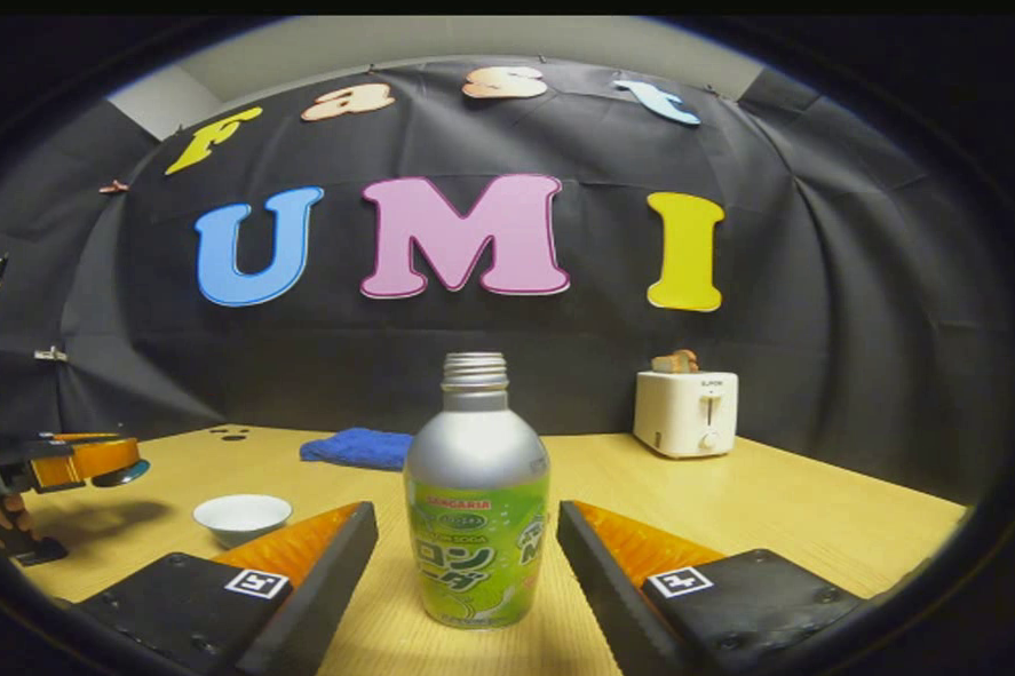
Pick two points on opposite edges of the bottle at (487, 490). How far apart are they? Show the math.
True size ≈ 6.3 cm
Endpoints: (405, 490), (547, 490)
Size in pixels = 547 − 405 = 142 px
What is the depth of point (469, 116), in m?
0.55
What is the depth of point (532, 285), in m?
0.60
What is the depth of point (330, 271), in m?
0.61
